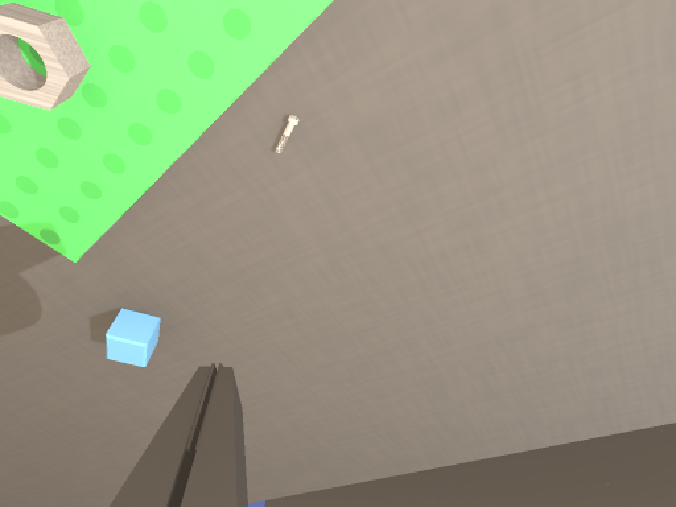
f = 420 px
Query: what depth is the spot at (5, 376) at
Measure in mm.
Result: The camera is 330 mm from the spot at (5, 376).
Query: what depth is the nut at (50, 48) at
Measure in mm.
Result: The camera is 157 mm from the nut at (50, 48).
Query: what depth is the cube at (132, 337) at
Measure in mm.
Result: The camera is 259 mm from the cube at (132, 337).
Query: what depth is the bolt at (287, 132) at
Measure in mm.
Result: The camera is 190 mm from the bolt at (287, 132).
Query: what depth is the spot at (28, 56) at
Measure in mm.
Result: The camera is 176 mm from the spot at (28, 56).
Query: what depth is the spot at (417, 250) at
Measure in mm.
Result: The camera is 232 mm from the spot at (417, 250).
